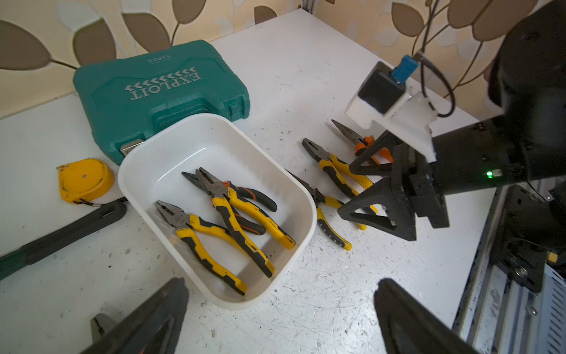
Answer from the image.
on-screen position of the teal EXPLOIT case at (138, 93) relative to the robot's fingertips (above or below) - above
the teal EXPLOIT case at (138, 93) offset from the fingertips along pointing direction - 28.2 cm
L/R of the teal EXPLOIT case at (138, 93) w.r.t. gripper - left
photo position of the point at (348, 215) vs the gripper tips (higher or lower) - higher
